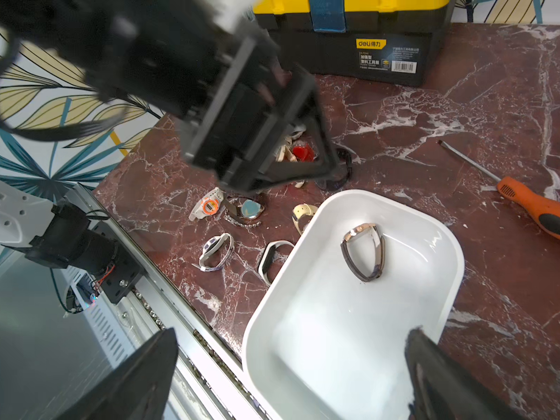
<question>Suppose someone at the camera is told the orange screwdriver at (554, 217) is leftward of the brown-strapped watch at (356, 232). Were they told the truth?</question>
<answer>no</answer>
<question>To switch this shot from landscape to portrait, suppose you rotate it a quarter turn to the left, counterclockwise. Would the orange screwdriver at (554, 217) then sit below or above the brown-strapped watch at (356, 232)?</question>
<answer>above</answer>
